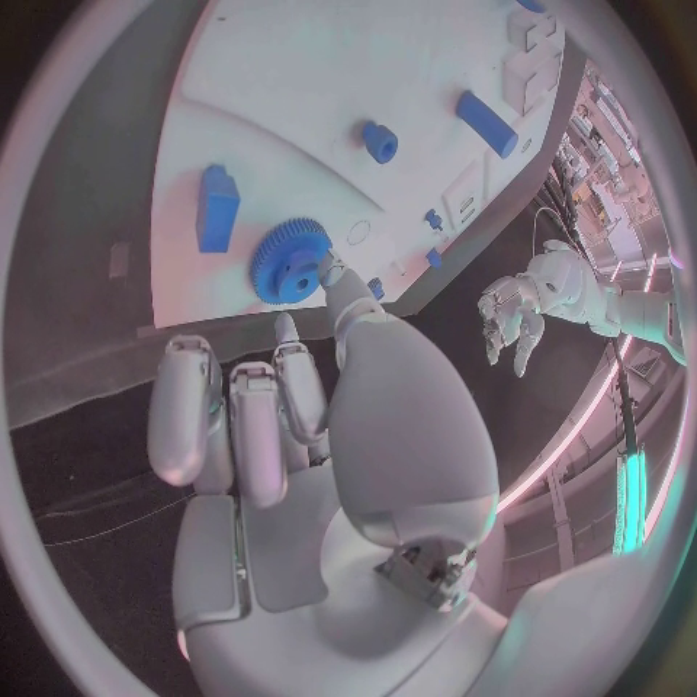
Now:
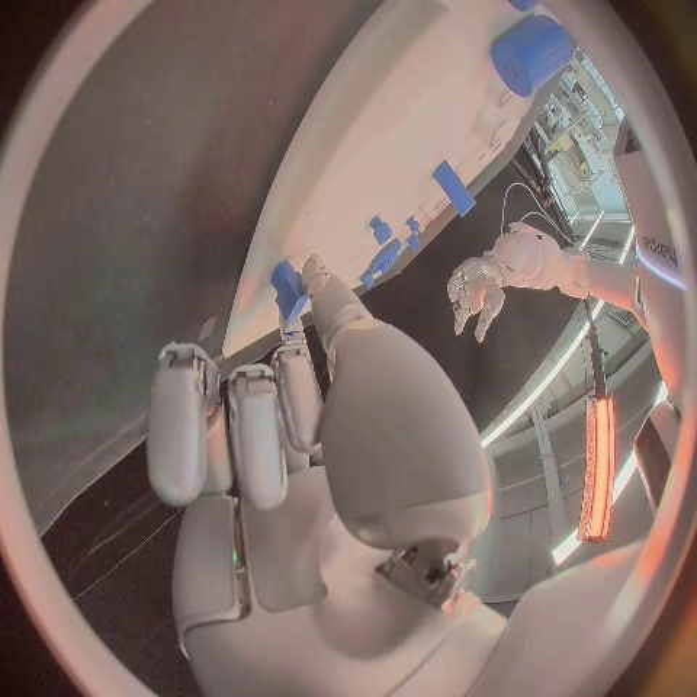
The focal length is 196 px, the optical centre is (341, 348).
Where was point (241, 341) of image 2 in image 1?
[190, 306]
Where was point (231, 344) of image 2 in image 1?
[173, 301]
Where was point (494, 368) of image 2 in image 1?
[513, 426]
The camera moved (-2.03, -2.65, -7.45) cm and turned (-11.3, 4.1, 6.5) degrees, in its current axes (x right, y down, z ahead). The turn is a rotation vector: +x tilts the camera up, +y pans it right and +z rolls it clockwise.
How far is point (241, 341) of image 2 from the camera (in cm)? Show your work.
Match in image 1: (190, 306)
Lens distortion: too large to triangulate
Estimated depth ≈ 17.2 cm
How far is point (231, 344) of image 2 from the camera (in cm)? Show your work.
Match in image 1: (173, 301)
Lens distortion: too large to triangulate
Estimated depth ≈ 15.8 cm
